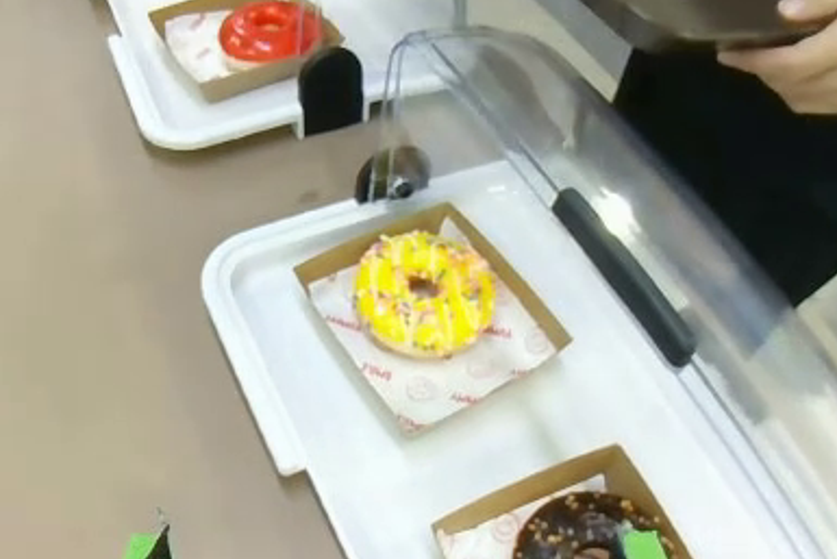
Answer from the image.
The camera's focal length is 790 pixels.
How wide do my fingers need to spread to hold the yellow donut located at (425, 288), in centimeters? Approximately 9.0 centimeters
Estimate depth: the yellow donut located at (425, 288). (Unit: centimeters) Approximately 51.1 centimeters
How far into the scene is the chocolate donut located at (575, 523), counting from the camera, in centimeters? Approximately 42.1 centimeters
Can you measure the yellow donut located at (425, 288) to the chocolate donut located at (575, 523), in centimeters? Approximately 18.0 centimeters
